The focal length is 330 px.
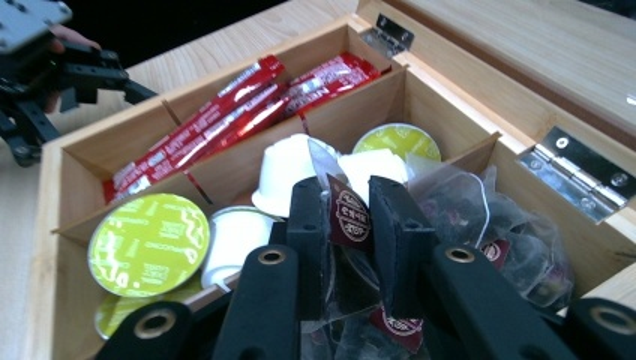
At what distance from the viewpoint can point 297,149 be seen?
6.50 inches

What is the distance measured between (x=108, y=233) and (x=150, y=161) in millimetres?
70

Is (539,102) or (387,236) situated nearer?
(387,236)

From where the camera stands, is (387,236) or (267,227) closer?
(387,236)

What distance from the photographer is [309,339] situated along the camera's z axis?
0.123 metres

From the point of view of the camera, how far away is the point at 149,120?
215mm

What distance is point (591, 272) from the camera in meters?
0.131

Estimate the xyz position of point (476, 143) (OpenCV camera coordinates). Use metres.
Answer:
(0.079, -0.018, 0.162)

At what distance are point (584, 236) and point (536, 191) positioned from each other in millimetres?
24

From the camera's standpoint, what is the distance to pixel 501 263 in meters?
0.131

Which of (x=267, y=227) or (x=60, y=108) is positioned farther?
(x=60, y=108)

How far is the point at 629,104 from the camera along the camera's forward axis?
0.240 m

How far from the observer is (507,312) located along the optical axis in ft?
0.171

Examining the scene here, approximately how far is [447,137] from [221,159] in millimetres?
125

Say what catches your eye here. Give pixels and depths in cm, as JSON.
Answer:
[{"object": "tea bag", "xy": [348, 218], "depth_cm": 9.2}]

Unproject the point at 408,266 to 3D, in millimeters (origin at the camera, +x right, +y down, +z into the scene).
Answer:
(21, 20, 75)

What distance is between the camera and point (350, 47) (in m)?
0.241

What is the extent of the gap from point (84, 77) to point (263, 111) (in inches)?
7.71
